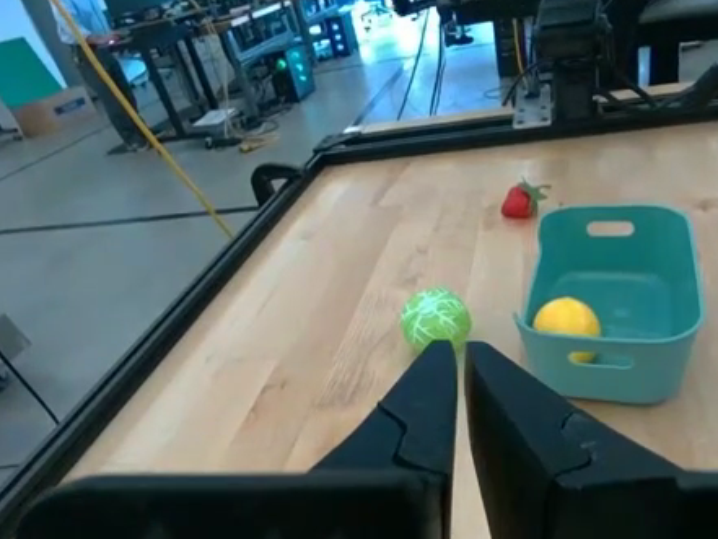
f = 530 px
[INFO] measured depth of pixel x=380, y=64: 17.7 ft
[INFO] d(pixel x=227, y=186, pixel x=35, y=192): 6.9 ft
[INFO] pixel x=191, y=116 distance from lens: 17.3 ft
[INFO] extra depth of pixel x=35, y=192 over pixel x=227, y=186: 3.3 ft
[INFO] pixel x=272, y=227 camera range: 2.2 ft
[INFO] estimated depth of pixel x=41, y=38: 19.5 ft
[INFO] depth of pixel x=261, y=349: 1.5 ft
